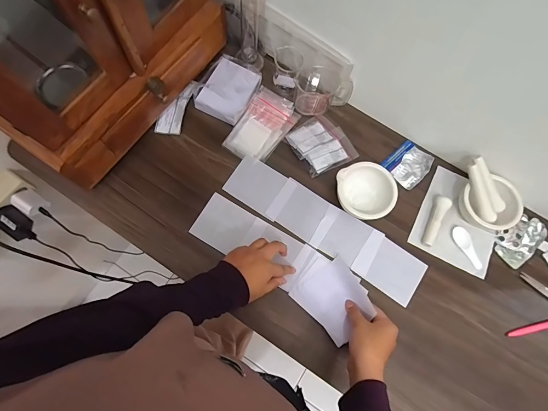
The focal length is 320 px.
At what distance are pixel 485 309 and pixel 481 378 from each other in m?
0.107

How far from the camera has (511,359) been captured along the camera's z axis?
51.2 cm

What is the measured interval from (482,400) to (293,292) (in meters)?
0.334

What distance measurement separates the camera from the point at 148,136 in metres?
0.575

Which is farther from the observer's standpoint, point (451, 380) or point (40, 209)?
point (40, 209)

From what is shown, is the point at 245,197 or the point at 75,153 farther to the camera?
the point at 245,197

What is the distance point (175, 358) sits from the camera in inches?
9.68

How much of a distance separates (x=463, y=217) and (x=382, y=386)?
1.089 feet

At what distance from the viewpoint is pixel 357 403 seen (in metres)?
0.398

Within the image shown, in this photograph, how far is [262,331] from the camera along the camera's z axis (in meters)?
0.517

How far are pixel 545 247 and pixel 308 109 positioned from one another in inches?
19.24

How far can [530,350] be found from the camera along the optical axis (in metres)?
0.517

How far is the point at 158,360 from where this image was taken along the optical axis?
0.231m

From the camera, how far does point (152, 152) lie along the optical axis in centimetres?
56.8

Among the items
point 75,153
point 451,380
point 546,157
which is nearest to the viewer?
point 75,153

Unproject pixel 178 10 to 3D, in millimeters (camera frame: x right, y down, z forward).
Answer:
(-146, -300, 491)

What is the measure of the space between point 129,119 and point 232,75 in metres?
0.206

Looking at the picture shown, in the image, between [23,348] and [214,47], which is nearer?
[23,348]

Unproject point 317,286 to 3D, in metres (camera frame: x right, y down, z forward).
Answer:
(0.071, 0.134, 0.534)

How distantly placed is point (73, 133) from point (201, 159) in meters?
0.201

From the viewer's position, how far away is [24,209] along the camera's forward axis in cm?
62.6

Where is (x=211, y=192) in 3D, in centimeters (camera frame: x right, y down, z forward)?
(-11.2, -2.4, 56.8)

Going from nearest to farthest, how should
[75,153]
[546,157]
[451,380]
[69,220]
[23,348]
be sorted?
1. [23,348]
2. [75,153]
3. [451,380]
4. [546,157]
5. [69,220]
